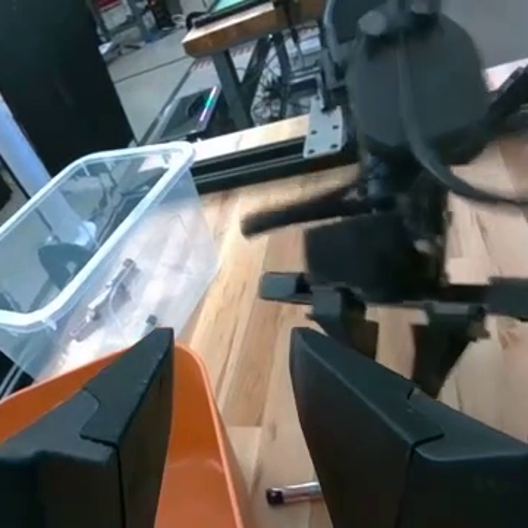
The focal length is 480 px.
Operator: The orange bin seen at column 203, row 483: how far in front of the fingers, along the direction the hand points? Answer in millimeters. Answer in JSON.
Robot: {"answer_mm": 189}
